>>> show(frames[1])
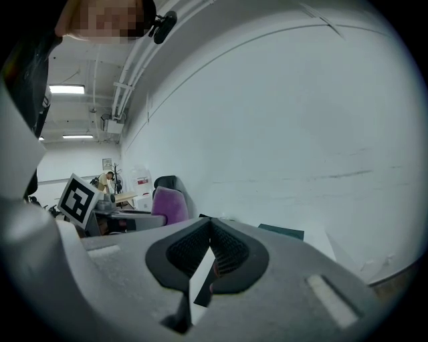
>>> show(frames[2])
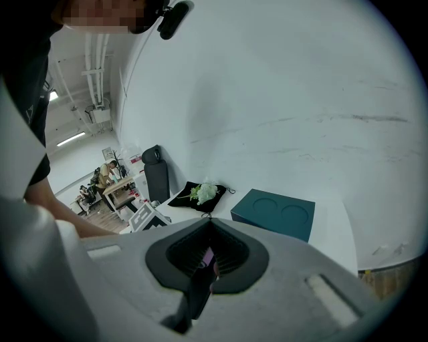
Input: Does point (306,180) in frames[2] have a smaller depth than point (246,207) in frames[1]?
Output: yes
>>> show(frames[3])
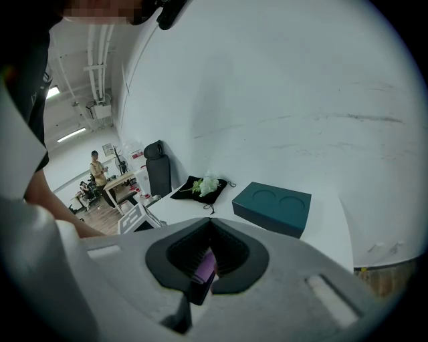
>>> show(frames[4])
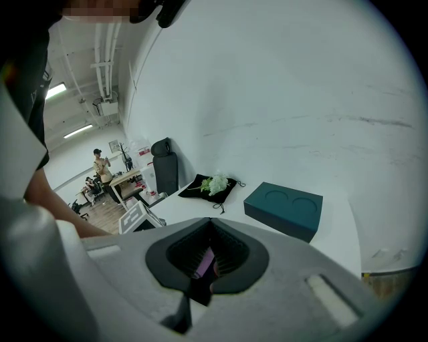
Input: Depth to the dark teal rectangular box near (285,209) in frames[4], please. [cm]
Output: ~26.0 cm
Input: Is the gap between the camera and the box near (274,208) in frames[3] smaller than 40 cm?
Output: yes
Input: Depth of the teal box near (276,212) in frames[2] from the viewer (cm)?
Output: ~26.3 cm
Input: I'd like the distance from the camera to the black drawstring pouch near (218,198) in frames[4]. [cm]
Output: ~47.0 cm
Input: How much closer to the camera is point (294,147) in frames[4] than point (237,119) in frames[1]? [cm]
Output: 29.2 cm
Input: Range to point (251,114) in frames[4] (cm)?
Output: ~38.2 cm
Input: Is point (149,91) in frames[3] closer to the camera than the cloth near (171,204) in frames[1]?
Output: no
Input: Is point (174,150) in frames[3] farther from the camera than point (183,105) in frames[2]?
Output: yes
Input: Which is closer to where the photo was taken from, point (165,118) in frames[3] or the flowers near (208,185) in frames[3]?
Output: the flowers near (208,185) in frames[3]
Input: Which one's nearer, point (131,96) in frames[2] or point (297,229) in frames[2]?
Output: point (297,229) in frames[2]
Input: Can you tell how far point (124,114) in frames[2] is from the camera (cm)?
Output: ~141.5 cm
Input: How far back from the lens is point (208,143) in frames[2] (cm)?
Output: ~52.4 cm
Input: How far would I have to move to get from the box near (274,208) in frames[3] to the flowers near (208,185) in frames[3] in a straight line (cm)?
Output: ~32.0 cm
